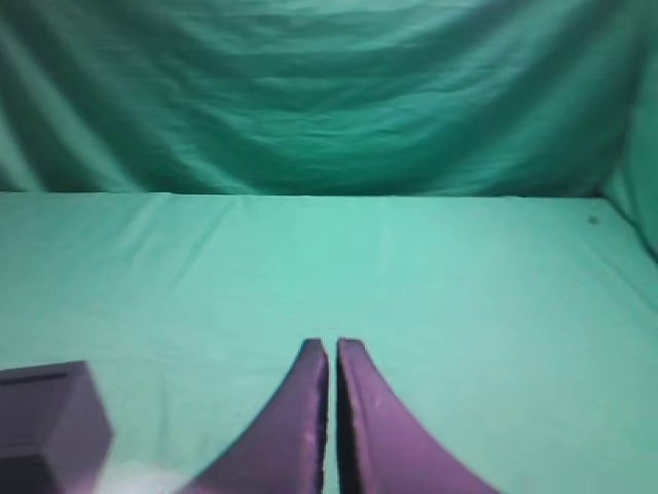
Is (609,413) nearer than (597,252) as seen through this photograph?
Yes

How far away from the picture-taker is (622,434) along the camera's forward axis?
36.9 cm

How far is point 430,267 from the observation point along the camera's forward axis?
576 mm

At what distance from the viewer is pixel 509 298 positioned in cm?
51.6

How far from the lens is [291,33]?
0.680 m

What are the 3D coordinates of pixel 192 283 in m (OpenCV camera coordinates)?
(-0.160, 0.064, 0.585)

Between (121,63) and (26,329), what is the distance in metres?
0.400

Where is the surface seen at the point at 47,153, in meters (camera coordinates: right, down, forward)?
(-0.461, -0.121, 0.828)

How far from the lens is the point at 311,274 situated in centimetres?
58.0

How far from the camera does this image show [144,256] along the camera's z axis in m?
0.646

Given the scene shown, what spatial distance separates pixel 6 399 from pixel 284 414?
0.340 metres

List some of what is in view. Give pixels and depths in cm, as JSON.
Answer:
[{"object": "cube block", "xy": [50, 424], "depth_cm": 31.5}]

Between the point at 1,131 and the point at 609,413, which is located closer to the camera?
the point at 609,413

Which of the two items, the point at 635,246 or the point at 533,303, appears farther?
the point at 635,246

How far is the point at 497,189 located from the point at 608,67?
20.8 centimetres

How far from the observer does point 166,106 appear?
76.0 cm

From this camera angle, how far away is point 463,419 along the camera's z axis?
1.285 feet

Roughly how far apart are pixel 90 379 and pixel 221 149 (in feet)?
1.551
